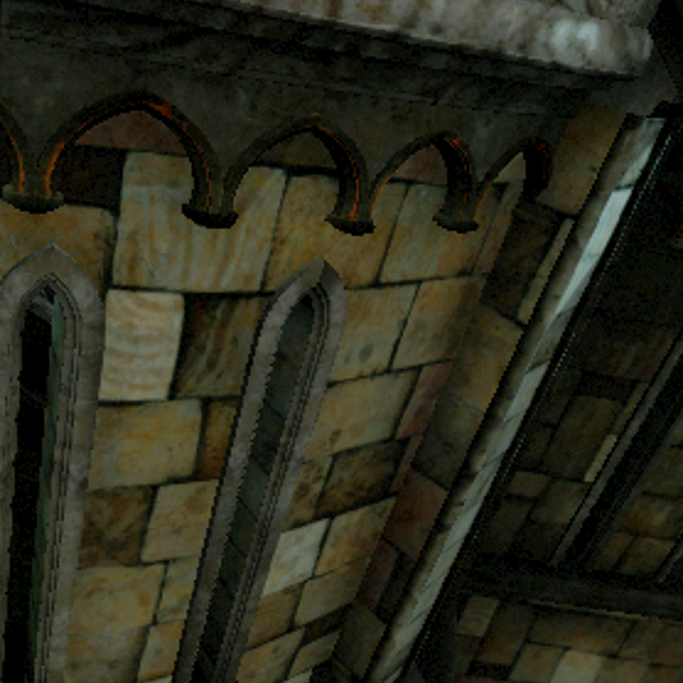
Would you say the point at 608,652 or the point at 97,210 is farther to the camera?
the point at 608,652

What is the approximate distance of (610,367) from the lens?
5.90 metres

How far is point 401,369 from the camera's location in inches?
150

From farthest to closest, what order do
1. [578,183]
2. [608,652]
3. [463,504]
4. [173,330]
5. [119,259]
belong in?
[608,652], [463,504], [578,183], [173,330], [119,259]

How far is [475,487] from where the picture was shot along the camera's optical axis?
443cm

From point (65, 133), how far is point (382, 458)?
7.87 ft

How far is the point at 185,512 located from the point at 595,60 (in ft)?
7.59

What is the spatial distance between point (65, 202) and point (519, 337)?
2247 mm

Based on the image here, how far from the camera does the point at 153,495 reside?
10.4 feet

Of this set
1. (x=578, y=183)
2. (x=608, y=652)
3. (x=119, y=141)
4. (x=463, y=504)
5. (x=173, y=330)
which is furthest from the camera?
(x=608, y=652)

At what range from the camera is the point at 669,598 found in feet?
22.2

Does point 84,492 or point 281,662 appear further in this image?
point 281,662

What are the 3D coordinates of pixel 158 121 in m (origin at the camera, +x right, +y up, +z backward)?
(-0.58, 0.66, -2.50)

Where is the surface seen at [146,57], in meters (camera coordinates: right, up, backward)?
(-0.56, 0.78, -2.31)

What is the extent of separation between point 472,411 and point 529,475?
2402mm

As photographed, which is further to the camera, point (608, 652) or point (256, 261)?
point (608, 652)

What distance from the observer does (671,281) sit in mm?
5669

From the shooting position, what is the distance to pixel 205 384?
9.99 feet

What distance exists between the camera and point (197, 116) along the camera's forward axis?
2.48 m

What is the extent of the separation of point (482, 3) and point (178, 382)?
1.57m

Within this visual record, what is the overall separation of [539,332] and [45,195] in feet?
7.78

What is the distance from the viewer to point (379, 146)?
290 cm

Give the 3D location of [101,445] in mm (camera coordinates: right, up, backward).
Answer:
(-937, -411, -2943)
